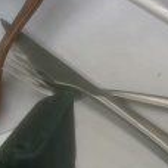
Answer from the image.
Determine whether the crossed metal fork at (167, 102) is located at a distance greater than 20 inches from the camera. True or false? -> false
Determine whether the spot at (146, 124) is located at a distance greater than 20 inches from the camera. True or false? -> false
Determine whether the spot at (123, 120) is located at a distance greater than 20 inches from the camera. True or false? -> false
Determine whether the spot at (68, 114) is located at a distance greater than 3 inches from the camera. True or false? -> true
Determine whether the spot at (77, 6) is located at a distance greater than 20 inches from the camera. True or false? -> false
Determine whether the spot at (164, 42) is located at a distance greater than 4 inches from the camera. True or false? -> true
